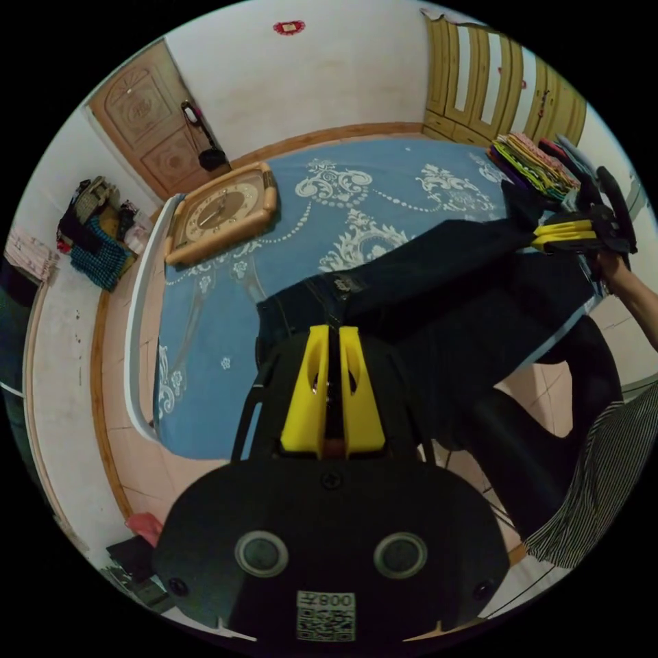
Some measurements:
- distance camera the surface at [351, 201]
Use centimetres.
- about 56 cm
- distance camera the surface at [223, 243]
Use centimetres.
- about 52 cm
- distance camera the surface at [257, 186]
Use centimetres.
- about 59 cm
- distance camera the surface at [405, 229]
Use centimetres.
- about 51 cm
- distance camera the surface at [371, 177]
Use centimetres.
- about 59 cm
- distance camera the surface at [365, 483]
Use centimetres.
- about 5 cm
